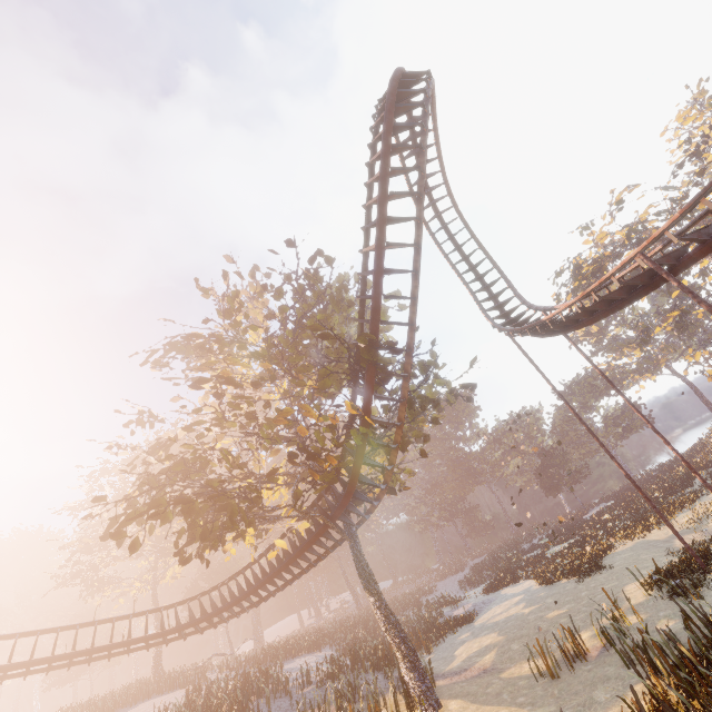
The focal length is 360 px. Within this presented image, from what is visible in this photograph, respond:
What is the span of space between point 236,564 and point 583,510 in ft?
160

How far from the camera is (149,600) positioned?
58.8 m

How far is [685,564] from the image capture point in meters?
14.1

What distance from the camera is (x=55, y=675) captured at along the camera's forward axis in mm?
47594

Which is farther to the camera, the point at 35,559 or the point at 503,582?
the point at 35,559

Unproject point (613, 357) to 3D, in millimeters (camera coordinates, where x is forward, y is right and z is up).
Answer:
(59719, 43203, -280)

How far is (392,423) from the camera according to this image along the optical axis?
13.0 metres

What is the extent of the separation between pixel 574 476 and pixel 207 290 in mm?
51884

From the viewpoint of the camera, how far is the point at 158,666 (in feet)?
113

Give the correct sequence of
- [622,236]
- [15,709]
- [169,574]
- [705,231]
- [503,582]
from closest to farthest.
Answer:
[705,231]
[503,582]
[622,236]
[169,574]
[15,709]

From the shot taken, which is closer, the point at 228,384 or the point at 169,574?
the point at 228,384

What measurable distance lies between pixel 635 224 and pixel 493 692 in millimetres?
41085

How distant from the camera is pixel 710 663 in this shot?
27.9ft

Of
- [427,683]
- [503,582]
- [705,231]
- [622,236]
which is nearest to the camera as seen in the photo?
[705,231]

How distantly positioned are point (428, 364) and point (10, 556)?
89.3 metres

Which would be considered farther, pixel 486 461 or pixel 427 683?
pixel 486 461

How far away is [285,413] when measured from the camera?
11.6 metres

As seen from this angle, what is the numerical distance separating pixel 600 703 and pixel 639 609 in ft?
19.1

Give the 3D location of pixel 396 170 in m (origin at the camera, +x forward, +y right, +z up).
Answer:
(12.45, 1.42, 6.48)

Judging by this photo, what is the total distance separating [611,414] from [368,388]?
2825 inches

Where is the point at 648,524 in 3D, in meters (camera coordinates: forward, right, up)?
(23.41, 19.20, -11.08)

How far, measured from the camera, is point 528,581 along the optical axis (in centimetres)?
2616

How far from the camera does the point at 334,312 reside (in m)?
19.9
